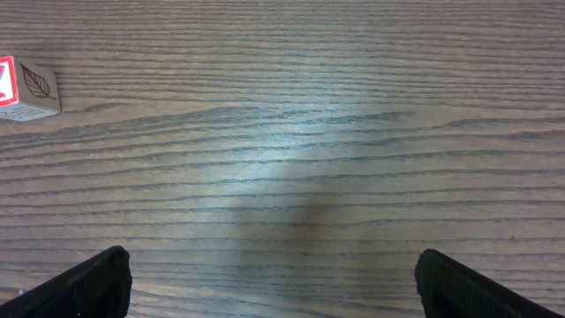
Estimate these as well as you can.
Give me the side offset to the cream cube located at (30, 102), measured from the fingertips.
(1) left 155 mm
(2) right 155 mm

1

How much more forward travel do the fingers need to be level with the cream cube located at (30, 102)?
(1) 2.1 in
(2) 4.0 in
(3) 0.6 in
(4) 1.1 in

2

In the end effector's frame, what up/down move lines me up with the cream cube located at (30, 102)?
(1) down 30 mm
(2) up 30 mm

2

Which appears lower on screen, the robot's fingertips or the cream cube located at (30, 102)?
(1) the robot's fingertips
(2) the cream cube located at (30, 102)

1

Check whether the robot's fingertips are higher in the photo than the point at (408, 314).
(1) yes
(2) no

1

